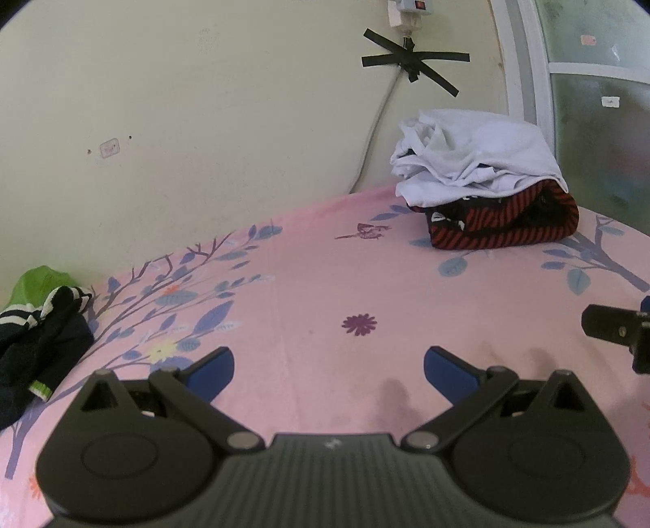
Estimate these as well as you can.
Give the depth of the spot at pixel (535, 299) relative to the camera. 8.2 in.
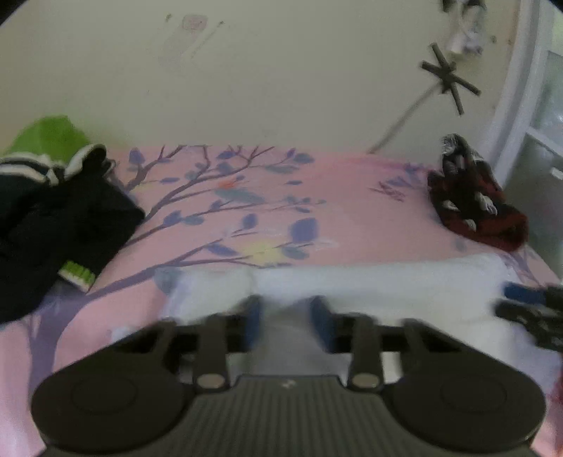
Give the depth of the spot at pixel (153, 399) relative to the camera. 1.9 in.
